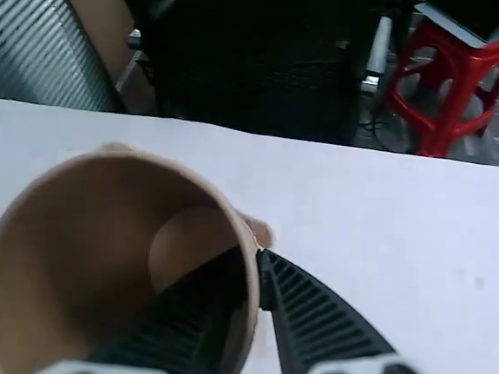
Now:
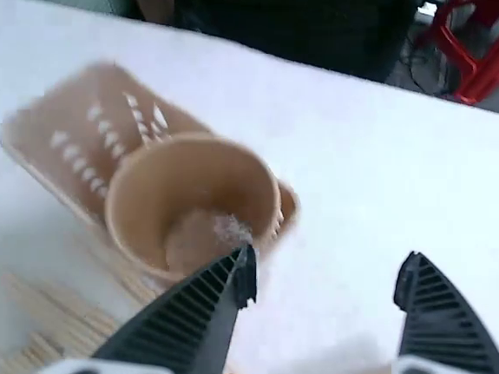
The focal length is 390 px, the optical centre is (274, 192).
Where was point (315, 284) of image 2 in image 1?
hidden
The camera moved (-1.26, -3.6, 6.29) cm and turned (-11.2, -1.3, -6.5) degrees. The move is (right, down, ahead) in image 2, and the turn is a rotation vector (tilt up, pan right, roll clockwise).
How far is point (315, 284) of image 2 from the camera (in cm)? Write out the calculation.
In image 1: hidden, so can't triangulate
Depth ~ 33.3 cm
